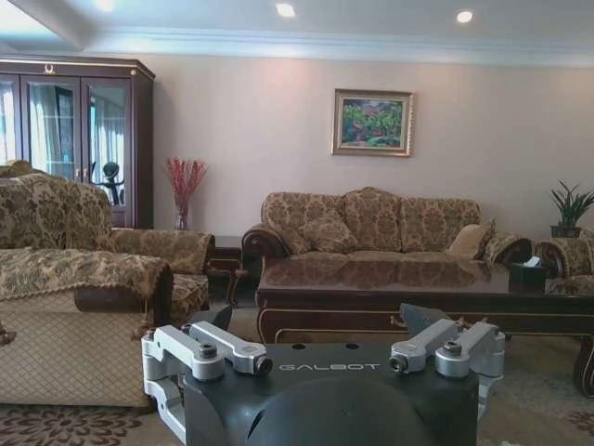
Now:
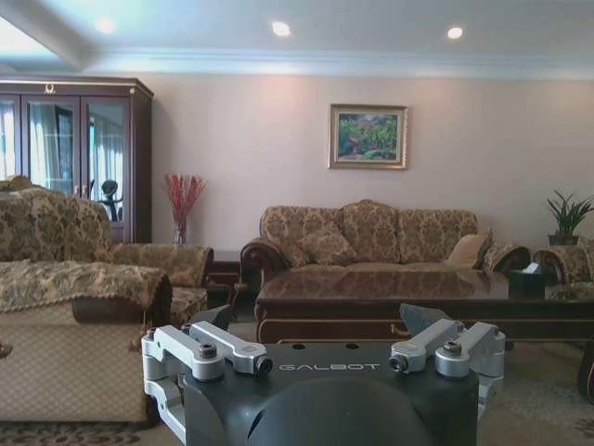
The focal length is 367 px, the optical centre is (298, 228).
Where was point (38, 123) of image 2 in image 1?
[38, 104]
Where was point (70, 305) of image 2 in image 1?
[72, 293]
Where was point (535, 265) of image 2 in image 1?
[537, 258]
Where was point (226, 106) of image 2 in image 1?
[229, 89]
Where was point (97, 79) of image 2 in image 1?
[98, 60]
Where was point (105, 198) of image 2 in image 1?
[106, 180]
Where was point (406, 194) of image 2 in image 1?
[410, 182]
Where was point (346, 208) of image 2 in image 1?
[348, 195]
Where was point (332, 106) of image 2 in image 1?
[337, 91]
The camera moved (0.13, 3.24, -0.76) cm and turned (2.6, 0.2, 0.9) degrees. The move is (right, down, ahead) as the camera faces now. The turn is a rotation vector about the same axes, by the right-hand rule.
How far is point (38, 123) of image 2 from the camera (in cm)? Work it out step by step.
Match in image 1: (38, 104)
Lens distortion: small
Without the rotation = (38, 104) rotated by (-2.6, -0.2, -0.9) degrees = (38, 126)
Shift in y = 126 - 123 = 3 px, too small to triangulate
Depth ~ 323.4 cm
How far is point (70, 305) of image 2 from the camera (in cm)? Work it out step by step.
Match in image 1: (72, 293)
Lens distortion: small
Without the rotation = (72, 293) rotated by (-2.6, -0.2, -0.9) degrees = (69, 314)
Shift in y = 314 - 305 = 9 px, too small to triangulate
Depth ~ 127.2 cm
